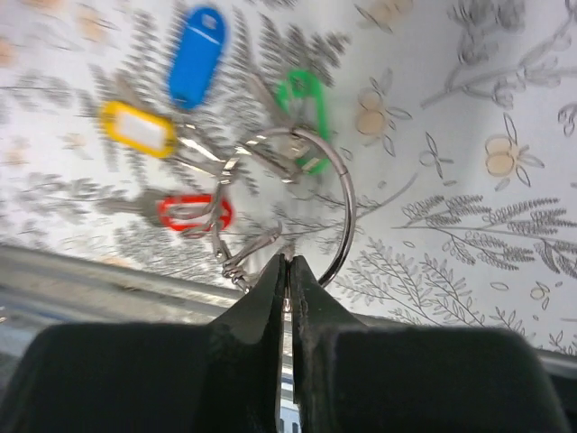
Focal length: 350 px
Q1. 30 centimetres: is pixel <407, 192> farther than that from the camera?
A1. No

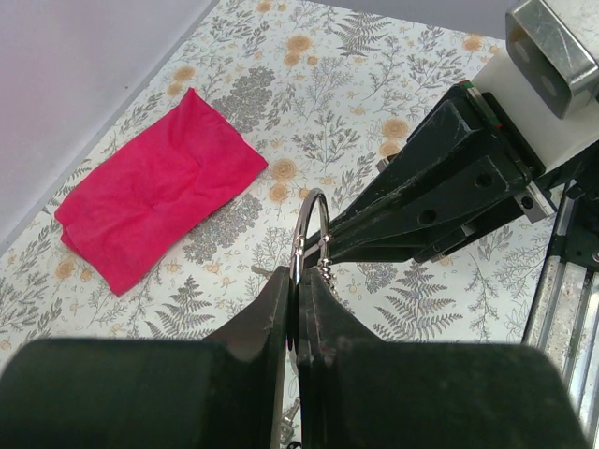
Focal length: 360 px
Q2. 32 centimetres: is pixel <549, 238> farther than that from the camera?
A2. Yes

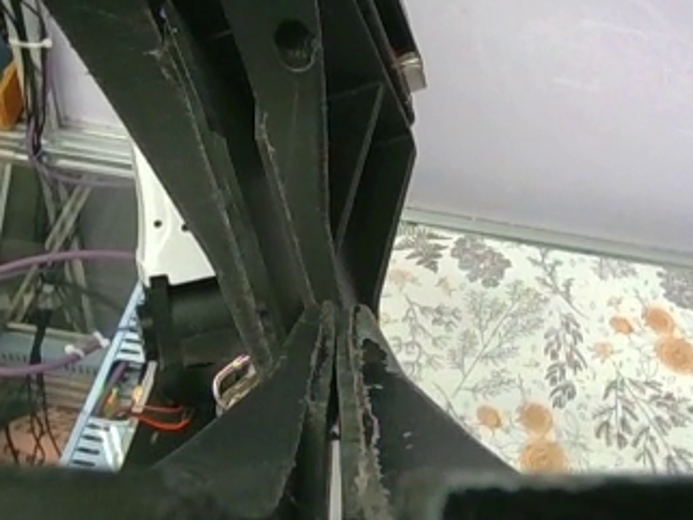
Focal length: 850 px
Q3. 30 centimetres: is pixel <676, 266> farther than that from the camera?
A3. Yes

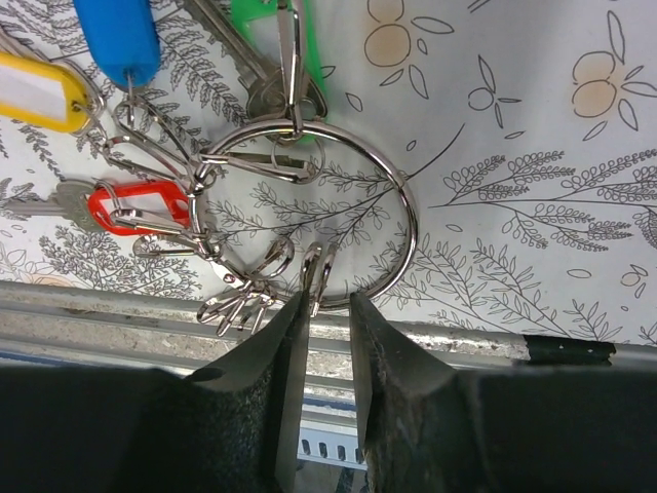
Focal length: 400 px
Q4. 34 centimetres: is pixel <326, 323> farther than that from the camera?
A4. No

